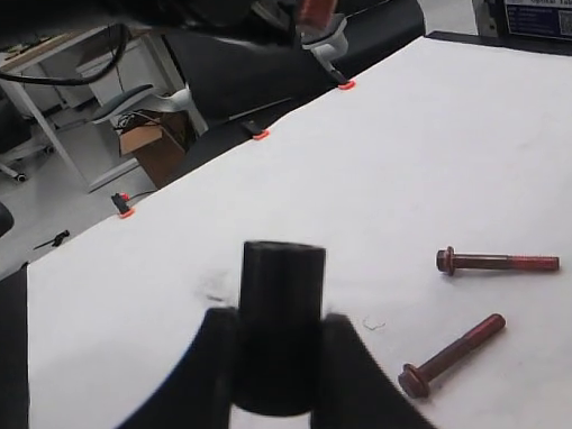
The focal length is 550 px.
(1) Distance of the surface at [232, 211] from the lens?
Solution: 58.0 centimetres.
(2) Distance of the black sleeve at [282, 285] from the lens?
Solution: 11.0 centimetres.
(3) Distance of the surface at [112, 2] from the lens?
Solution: 17.2 centimetres.
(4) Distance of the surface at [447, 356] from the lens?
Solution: 32.2 centimetres.
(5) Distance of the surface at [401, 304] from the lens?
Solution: 38.0 centimetres.
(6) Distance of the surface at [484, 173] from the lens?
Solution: 46.9 centimetres.
